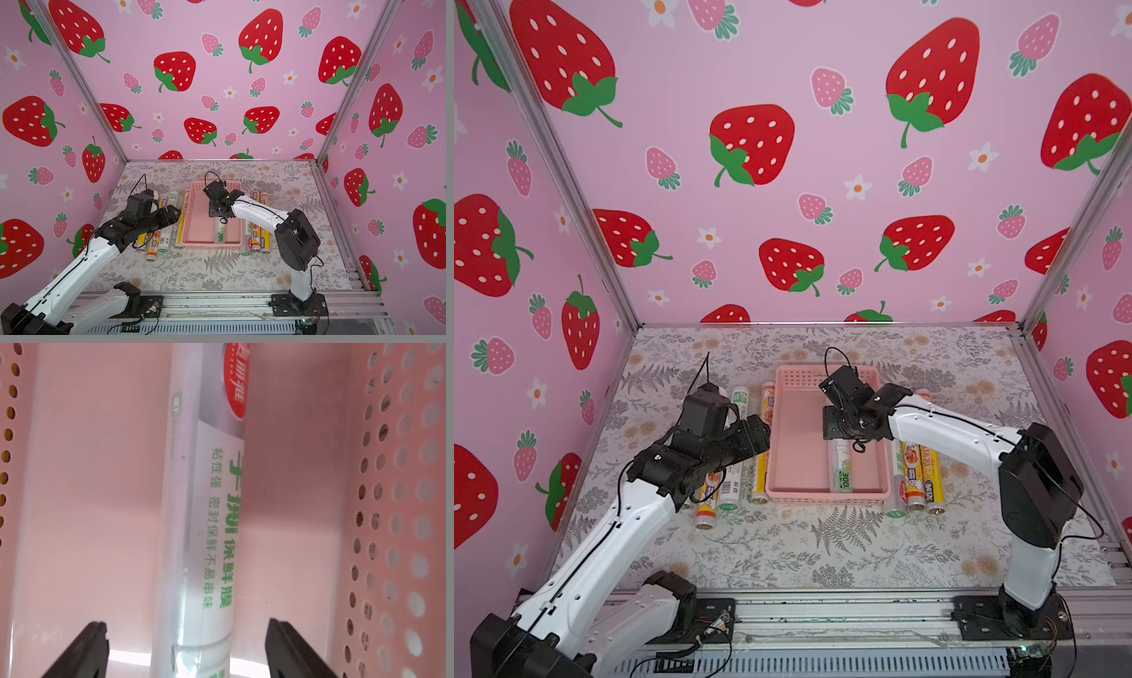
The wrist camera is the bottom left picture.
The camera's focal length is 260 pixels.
distance from fingertips to the pink basket @ (401, 464) (centimeters) = 12.8
EE vertical move in image to aim at the white plastic wrap roll @ (203, 464) = up
the white plastic wrap roll @ (203, 464) lateral offset from jaws (centimeters; count right as positive) = +0.9
viewer distance to the white plastic wrap roll @ (203, 464) (centimeters) = 14.0
